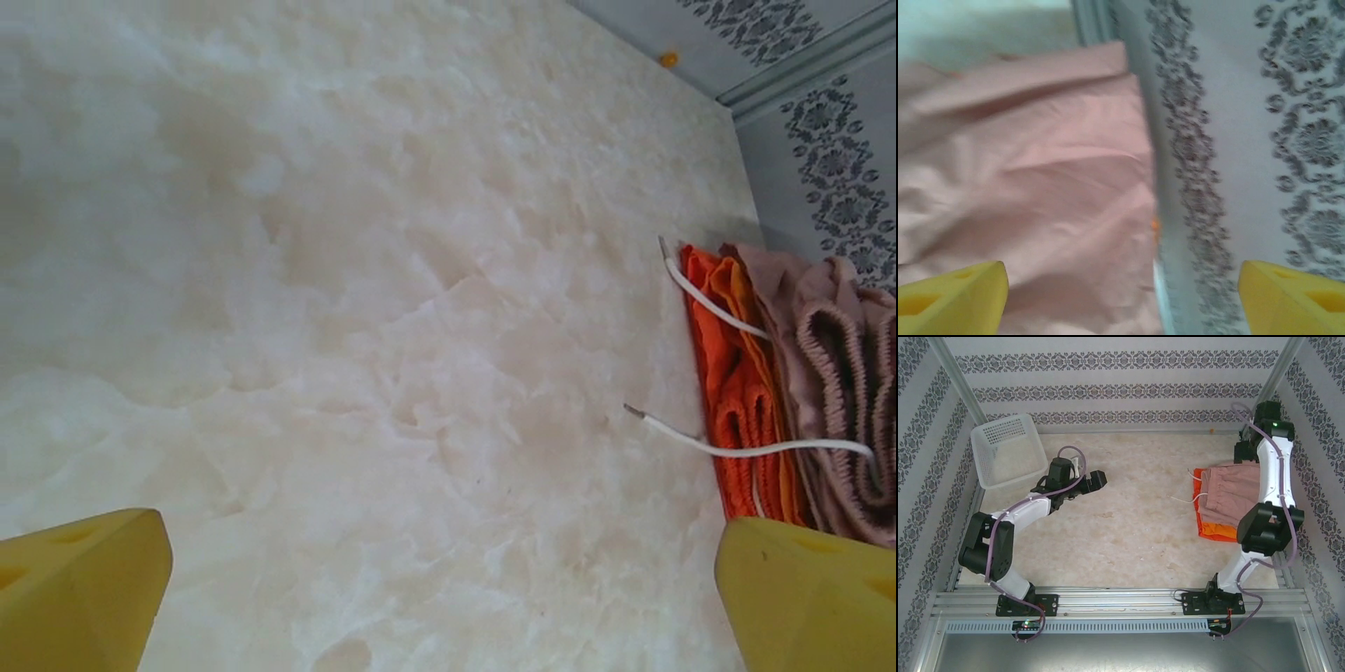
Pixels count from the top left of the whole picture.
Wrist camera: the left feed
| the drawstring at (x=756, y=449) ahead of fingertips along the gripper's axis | 255 mm. |
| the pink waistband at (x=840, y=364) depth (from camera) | 387 mm. |
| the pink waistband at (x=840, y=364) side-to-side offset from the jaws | 283 mm right. |
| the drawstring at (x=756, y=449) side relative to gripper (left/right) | Right. |
